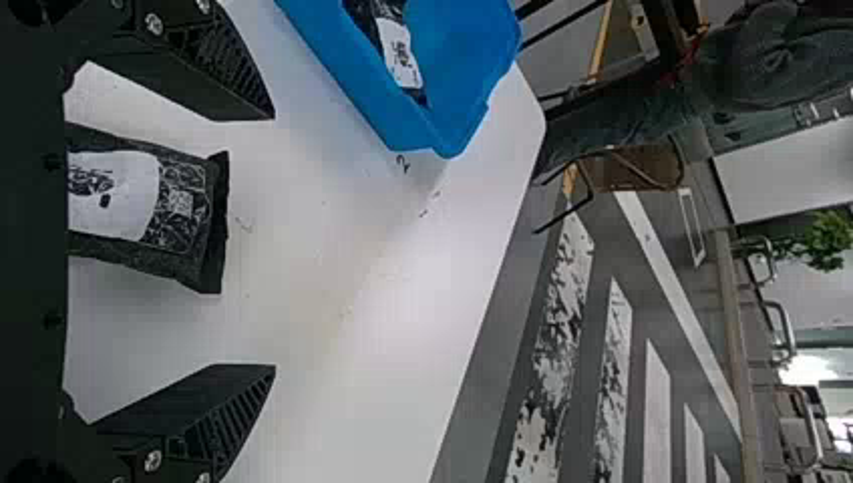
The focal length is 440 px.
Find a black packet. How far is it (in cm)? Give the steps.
Pixel: (145, 190)
Endpoints: (132, 268), (155, 145)
Size in pixels = sqrt((155 - 132)^2 + (268 - 145)^2) = 125 px
Real size ≈ 7.1 cm
Depth = focal length * real size / size in pixels = 440 * 7.1 / 125 = 25.0 cm
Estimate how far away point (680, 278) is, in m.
4.802
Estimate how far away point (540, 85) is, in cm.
287.2
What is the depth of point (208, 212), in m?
0.259
